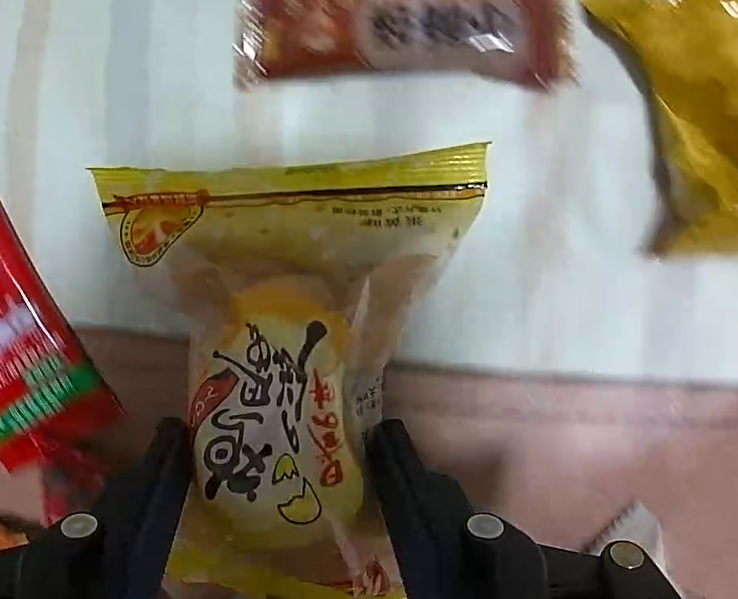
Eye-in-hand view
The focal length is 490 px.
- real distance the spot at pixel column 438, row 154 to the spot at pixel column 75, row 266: 4 inches.
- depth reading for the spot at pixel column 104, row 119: 5 inches.
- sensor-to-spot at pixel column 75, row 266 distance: 5 inches.
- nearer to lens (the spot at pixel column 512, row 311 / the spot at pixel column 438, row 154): The spot at pixel column 438, row 154.
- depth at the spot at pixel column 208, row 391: 4 inches.
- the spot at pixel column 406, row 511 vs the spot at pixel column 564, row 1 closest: The spot at pixel column 406, row 511.
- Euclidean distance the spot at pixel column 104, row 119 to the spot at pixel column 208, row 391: 3 inches.
